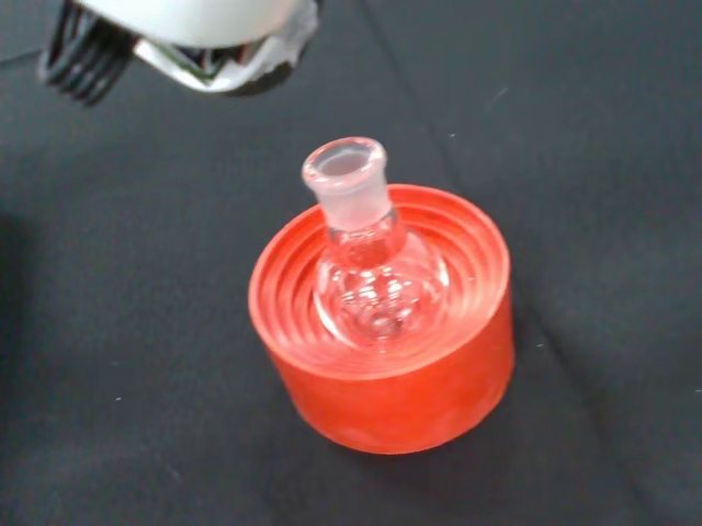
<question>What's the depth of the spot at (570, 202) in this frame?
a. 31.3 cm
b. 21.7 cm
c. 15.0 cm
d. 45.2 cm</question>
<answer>a</answer>
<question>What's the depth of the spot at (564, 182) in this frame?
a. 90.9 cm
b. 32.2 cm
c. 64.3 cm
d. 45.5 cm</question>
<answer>b</answer>
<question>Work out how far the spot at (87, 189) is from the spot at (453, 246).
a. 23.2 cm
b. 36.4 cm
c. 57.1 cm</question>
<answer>a</answer>
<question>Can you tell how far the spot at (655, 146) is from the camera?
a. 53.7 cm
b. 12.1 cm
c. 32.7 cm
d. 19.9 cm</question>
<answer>c</answer>
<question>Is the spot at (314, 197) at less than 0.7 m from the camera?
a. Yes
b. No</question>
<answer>a</answer>
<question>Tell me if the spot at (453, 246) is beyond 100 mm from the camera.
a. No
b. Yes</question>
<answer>b</answer>
